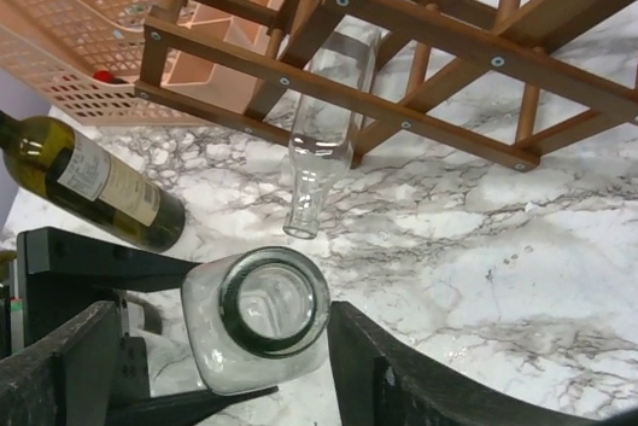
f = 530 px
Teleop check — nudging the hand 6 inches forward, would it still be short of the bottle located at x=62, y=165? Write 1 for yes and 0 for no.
1
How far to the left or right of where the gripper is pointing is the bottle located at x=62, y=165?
16.0 centimetres to the left
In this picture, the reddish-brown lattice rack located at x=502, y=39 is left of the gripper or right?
Right
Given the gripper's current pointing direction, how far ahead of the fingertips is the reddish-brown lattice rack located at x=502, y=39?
21.3 centimetres
